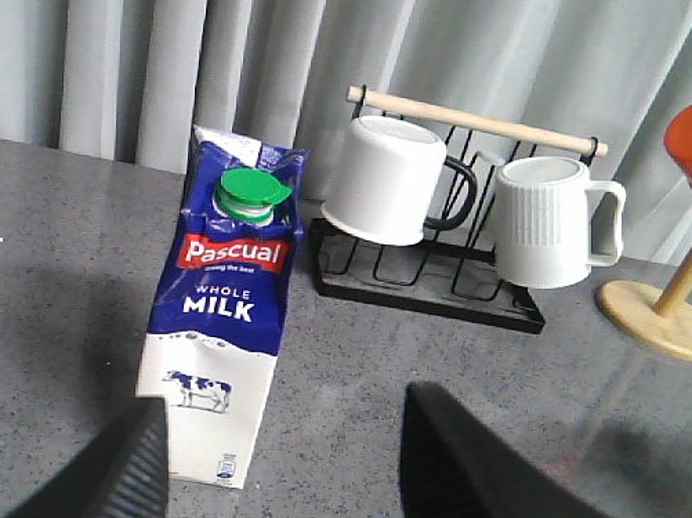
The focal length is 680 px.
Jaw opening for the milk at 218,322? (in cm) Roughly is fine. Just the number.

7

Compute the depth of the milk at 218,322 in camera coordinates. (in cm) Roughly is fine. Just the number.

36

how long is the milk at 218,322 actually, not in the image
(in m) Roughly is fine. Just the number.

0.20

